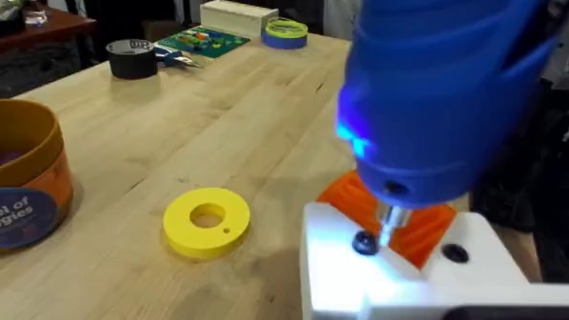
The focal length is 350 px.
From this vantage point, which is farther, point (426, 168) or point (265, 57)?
point (265, 57)

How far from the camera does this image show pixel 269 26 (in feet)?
2.96

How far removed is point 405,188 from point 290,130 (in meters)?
0.44

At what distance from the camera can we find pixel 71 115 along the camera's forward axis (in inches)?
21.29

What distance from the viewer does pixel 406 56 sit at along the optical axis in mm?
97

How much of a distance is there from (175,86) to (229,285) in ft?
1.45

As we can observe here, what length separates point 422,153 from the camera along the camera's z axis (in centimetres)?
10.9

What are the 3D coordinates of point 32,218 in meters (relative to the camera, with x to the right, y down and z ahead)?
(-0.231, 0.054, 0.321)

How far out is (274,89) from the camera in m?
0.67

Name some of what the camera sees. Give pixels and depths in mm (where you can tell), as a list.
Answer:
- dark screw (365, 243)
- bare table (177, 118): 556 mm
- flat yellow ring-shaped disc (206, 221)
- bucket (20, 180): 295 mm

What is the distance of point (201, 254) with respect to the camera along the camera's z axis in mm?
337

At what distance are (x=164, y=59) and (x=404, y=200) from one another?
70.3cm

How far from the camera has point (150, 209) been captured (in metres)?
0.39

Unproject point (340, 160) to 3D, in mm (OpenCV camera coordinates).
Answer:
(79, 1, 492)

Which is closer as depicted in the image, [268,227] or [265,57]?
[268,227]

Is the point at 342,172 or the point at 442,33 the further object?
the point at 342,172

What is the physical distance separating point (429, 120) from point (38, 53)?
389.2 centimetres

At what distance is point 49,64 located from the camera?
296.6 centimetres
